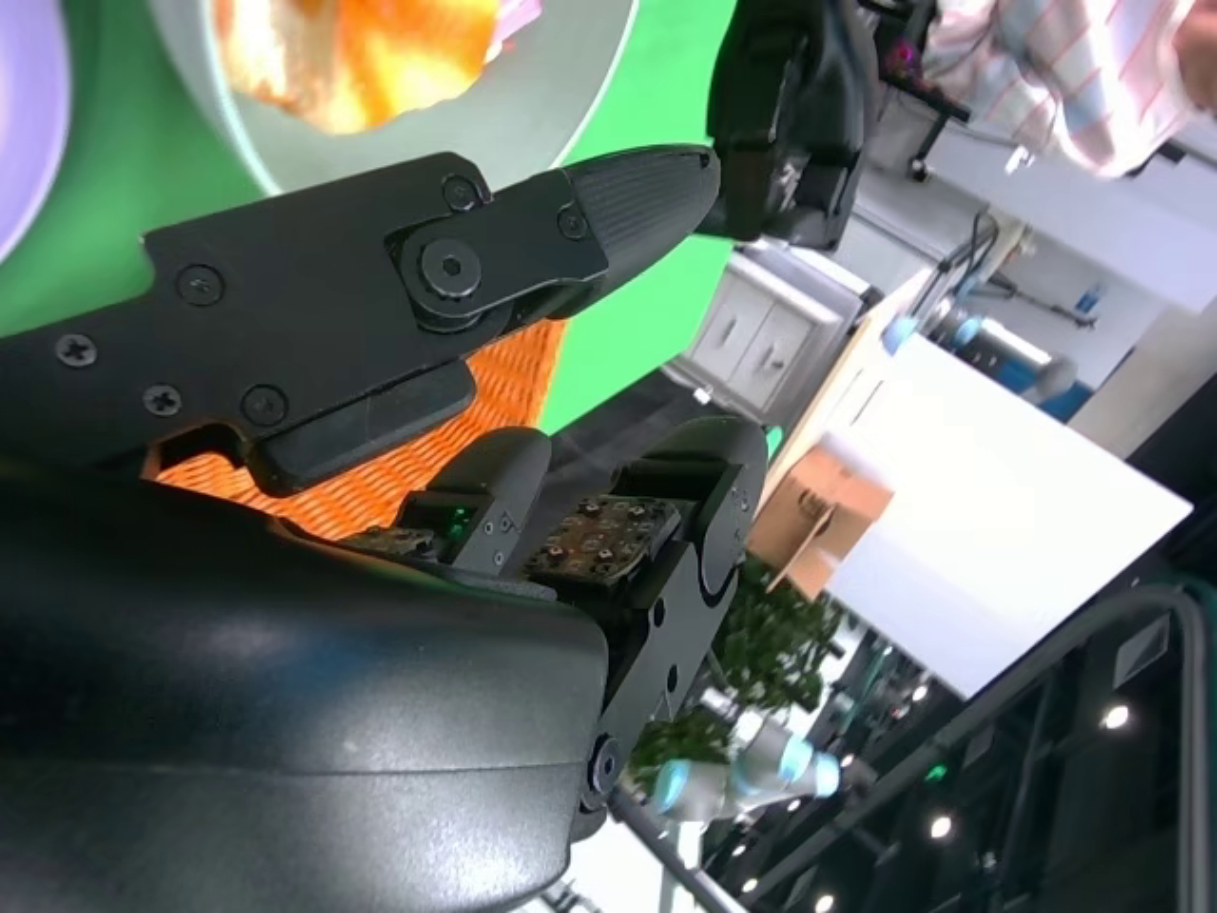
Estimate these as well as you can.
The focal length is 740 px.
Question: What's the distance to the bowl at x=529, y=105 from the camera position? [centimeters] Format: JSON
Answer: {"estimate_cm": 34.1}

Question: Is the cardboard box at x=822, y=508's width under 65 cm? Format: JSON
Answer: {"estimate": true}

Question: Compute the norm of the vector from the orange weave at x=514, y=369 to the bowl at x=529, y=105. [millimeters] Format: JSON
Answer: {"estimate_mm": 185}

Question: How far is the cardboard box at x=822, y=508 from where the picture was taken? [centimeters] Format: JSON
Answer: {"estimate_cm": 234.6}

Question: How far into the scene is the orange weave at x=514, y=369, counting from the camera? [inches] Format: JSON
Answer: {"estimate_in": 19.3}

